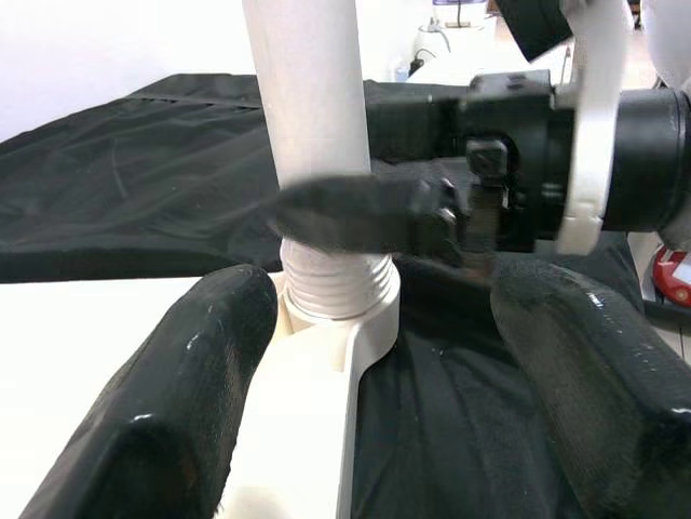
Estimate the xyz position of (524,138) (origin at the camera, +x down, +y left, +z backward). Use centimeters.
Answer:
(-3.6, -5.1, -13.2)

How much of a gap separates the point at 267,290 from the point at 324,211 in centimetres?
6.7

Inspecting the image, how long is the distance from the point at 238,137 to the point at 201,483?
1.364ft

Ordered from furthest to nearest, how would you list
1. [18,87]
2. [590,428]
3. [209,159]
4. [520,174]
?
[18,87] → [209,159] → [520,174] → [590,428]

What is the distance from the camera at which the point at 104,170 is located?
1.334ft

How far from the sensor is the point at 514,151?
134 mm

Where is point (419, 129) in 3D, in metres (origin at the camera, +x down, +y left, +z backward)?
(-0.052, -0.026, -0.174)

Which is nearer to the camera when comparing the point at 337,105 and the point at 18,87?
the point at 337,105

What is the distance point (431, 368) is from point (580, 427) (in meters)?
0.140

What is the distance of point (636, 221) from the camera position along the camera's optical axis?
141mm

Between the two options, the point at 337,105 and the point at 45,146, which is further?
the point at 45,146

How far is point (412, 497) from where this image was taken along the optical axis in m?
0.161

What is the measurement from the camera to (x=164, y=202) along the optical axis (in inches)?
13.36

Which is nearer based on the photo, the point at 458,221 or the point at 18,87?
the point at 458,221

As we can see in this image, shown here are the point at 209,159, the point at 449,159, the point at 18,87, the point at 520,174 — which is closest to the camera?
the point at 520,174

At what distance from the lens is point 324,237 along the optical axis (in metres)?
0.168

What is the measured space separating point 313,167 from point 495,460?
0.132 metres

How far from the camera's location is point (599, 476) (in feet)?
0.213

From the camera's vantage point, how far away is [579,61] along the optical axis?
11.9 centimetres

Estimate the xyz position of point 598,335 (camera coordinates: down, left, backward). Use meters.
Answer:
(0.011, -0.036, -0.065)

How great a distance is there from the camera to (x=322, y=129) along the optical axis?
0.521 feet

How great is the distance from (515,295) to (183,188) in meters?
0.324
